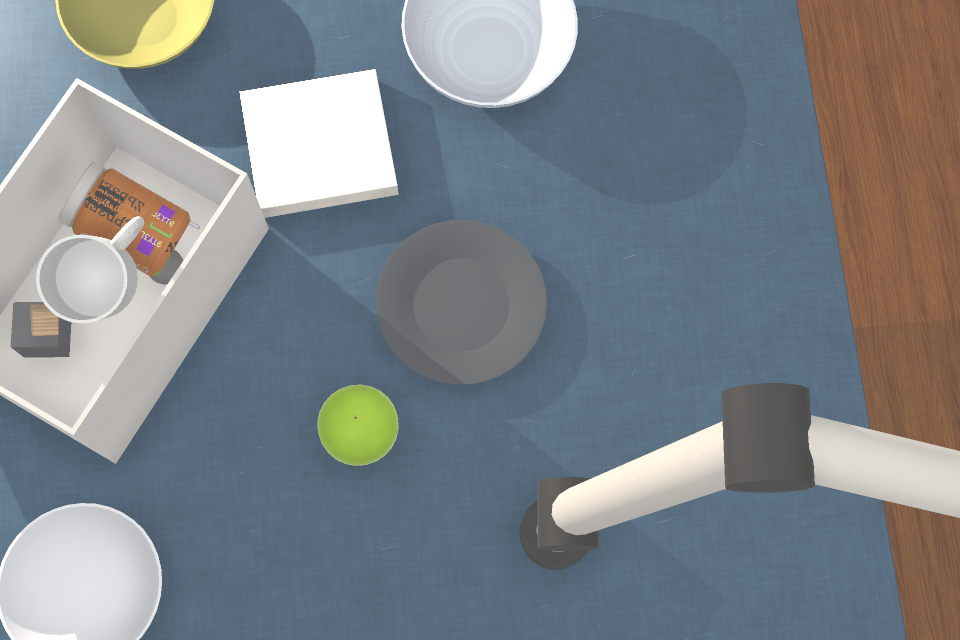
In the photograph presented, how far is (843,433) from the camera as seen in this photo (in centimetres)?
89.0

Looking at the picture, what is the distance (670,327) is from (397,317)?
295mm

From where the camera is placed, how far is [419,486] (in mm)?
1459

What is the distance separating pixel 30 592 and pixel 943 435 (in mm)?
1352

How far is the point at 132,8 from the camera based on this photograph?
1.587 m

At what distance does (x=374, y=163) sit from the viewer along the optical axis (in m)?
1.518

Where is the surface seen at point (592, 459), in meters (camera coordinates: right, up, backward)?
(0.119, -0.147, -1.470)

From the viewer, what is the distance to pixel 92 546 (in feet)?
4.694

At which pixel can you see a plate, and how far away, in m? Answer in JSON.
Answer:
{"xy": [461, 302], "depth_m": 1.506}

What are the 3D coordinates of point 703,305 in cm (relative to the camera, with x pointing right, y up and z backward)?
(24.3, 1.6, -151.6)

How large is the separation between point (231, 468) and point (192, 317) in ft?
0.536

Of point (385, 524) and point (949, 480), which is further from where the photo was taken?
point (385, 524)

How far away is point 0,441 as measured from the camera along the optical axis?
146.1 centimetres

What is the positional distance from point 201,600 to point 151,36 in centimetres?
63.3

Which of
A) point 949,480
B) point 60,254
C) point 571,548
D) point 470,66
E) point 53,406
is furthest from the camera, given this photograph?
point 470,66

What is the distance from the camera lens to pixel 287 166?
4.969ft

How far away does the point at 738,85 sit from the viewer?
5.194ft

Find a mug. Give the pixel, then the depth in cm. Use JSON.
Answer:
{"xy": [89, 275], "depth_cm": 139.3}

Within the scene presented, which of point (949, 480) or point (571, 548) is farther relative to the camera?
point (571, 548)
